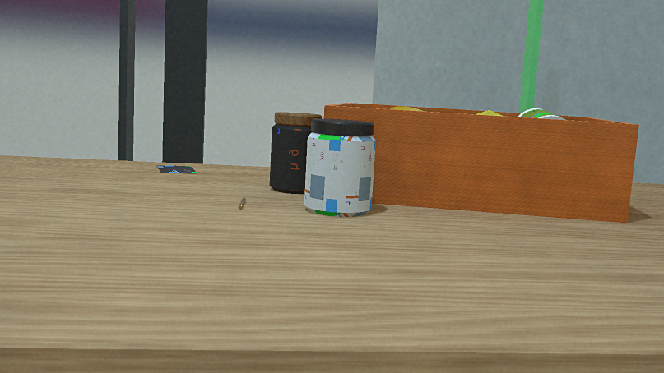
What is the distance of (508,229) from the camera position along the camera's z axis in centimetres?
72.2

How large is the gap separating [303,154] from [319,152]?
0.138 metres

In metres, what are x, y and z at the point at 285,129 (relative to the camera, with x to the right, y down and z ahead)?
(-0.060, -0.075, 0.864)

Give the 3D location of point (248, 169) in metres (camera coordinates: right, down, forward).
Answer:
(-0.138, -0.028, 1.100)

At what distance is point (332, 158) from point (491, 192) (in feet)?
0.726

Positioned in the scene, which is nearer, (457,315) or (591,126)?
(457,315)

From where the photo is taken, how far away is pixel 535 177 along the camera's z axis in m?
0.810

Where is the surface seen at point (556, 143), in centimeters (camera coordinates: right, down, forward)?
(27.3, -5.3, 80.1)

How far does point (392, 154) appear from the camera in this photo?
829 mm

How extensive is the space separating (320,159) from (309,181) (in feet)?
0.104

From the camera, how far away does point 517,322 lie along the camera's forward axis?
0.425 m

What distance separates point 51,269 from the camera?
484mm

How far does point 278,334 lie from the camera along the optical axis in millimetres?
382

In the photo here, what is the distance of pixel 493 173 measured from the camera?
816mm

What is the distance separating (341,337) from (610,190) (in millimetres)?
541

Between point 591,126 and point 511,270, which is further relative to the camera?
point 591,126

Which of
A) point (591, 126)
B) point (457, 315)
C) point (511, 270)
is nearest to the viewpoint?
point (457, 315)

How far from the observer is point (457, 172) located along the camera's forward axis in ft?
2.694

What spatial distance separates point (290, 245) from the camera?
0.596 m

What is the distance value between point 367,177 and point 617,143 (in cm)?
31.0

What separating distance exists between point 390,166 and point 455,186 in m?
0.085

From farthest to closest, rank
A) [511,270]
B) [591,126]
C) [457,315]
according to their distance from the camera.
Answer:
[591,126] → [511,270] → [457,315]
